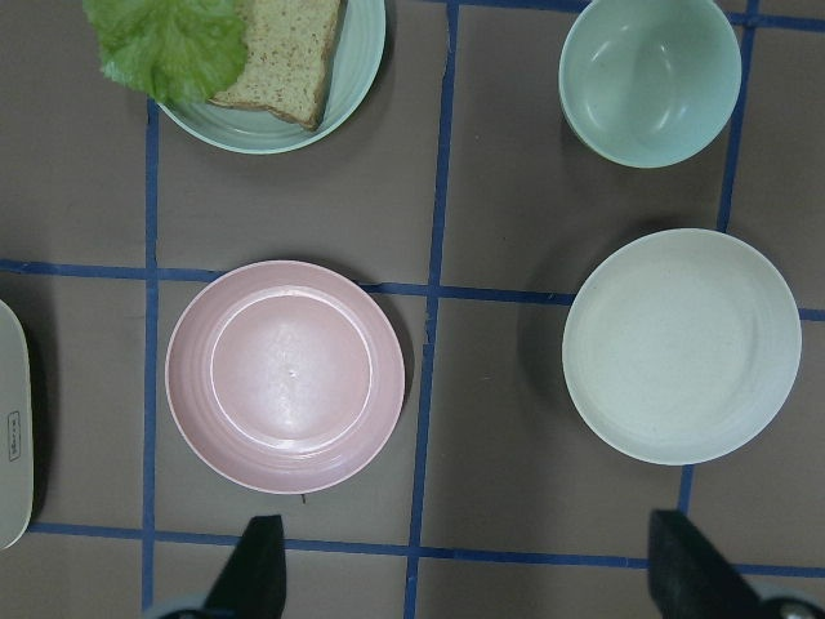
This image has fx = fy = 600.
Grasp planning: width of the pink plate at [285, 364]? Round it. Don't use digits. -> Eight inches
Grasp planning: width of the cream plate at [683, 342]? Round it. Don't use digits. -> Eight inches
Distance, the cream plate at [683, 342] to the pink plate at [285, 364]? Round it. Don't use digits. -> Fourteen inches
